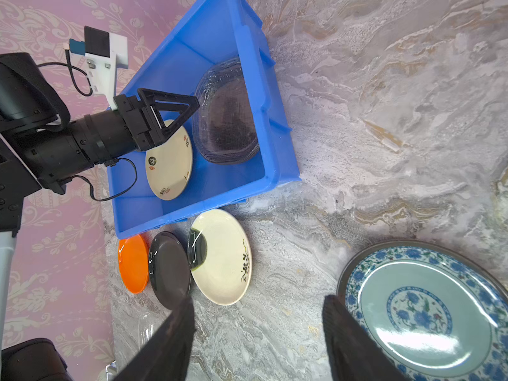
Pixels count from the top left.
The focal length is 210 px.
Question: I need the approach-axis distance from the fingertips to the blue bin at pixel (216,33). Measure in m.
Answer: 0.308 m

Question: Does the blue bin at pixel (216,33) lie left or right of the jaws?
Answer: left

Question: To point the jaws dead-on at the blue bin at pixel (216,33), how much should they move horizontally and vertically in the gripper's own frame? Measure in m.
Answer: left: 0.060 m, then up: 0.135 m

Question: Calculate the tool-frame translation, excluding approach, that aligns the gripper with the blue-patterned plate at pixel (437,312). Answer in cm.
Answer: right: 17.9 cm, then down: 11.2 cm

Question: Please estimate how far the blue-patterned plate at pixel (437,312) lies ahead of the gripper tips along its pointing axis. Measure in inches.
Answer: 3.0 in

